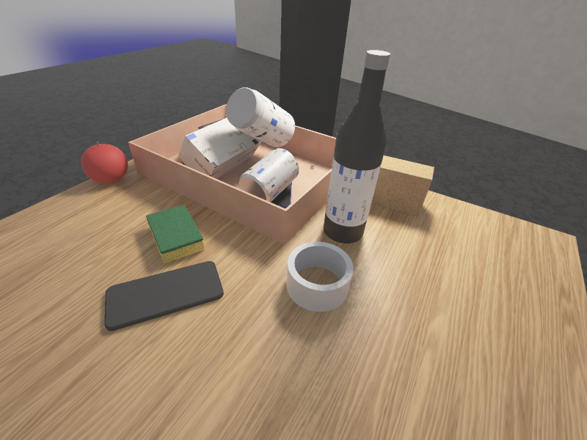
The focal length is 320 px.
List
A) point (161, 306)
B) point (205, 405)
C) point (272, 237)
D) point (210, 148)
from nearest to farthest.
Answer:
point (205, 405)
point (161, 306)
point (272, 237)
point (210, 148)

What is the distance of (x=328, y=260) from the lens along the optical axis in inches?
19.75

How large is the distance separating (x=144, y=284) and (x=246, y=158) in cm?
39.3

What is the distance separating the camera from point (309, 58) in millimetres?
1695

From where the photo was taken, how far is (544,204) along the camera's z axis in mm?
2138

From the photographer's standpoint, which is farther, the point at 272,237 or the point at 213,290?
the point at 272,237

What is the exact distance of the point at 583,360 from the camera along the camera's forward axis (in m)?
0.414

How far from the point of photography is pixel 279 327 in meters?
0.429

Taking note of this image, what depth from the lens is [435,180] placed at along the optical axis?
231.4cm

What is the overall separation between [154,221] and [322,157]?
1.374 ft

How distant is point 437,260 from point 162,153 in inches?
24.98

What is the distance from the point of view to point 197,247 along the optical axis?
1.711ft

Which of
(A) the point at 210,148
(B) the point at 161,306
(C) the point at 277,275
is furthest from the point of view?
(A) the point at 210,148

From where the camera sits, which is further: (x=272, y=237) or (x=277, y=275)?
(x=272, y=237)

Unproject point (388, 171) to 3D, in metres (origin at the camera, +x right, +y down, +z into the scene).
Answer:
(0.183, -0.094, 0.607)

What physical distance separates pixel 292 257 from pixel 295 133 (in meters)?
0.416

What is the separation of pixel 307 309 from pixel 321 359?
0.075m

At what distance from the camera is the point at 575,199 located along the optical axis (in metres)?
2.215

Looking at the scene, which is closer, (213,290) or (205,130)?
(213,290)

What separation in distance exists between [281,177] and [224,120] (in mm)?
220

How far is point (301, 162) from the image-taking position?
0.781 metres

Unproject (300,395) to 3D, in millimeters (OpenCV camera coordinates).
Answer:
(8, 202, 363)

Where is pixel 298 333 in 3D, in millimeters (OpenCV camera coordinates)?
(6, 152, 424)
